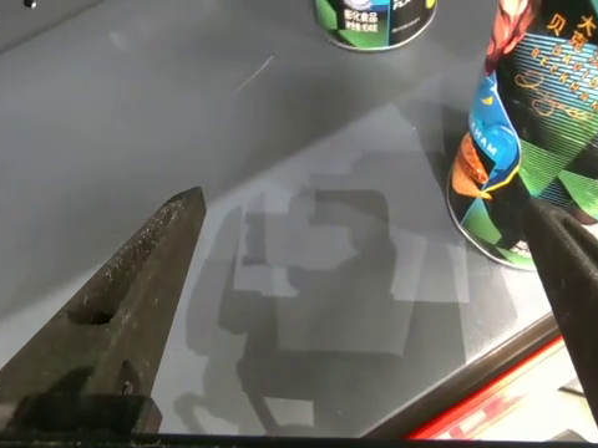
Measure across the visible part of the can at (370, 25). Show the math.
Actual size ≈ 5.9 cm
Edge pixels: (320, 25), (427, 25)
Apparent size = 427 - 320 = 107 px
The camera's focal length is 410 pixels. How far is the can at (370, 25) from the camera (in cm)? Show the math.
Depth = focal length × actual size / apparent size = 410 × 5.9 / 107 = 22.6 cm
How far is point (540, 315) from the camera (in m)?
0.168
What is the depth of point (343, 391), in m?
0.164
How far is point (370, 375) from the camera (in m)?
0.165
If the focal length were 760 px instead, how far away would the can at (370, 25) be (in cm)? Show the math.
Depth = focal length × actual size / apparent size = 760 × 5.9 / 107 = 41.9 cm
